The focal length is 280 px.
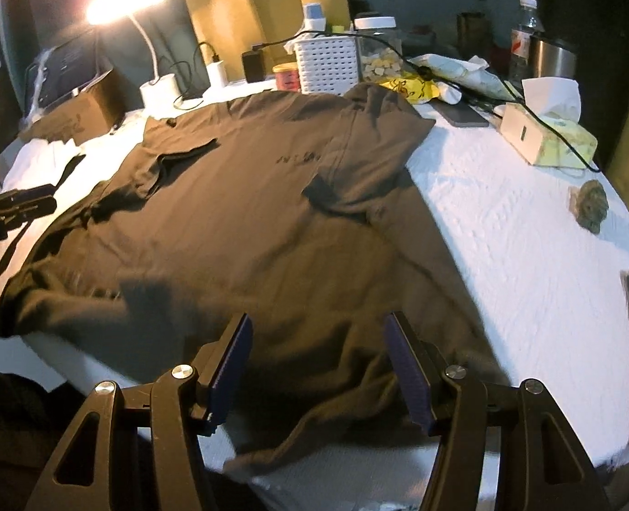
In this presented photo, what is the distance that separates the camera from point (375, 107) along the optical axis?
33.8 centimetres

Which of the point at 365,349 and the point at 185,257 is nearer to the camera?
the point at 365,349

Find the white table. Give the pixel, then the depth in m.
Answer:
(523, 237), 0.189 m

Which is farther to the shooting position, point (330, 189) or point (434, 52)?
point (434, 52)

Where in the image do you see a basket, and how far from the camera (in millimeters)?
[325,62], 360 millimeters

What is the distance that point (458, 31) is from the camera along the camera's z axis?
0.487 m

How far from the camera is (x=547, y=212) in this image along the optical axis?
0.201m

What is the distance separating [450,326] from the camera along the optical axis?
0.498ft

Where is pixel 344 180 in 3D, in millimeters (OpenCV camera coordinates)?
(27, -68, 250)

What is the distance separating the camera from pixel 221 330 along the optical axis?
136 millimetres

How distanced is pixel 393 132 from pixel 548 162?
197 mm

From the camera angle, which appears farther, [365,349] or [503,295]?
[503,295]

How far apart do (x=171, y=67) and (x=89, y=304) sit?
0.592m

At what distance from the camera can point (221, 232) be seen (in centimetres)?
23.4

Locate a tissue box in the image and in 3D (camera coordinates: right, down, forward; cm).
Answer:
[545, 136], at (25.3, -12.7, 21.1)

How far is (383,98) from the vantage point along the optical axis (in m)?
0.339

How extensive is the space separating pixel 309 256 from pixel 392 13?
0.670 meters

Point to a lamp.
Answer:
(125, 3)

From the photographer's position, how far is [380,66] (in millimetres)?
354

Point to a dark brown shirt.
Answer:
(247, 227)

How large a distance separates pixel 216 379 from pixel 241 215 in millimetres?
189

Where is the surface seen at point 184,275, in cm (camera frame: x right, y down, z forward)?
(-10.3, 1.7, 20.8)
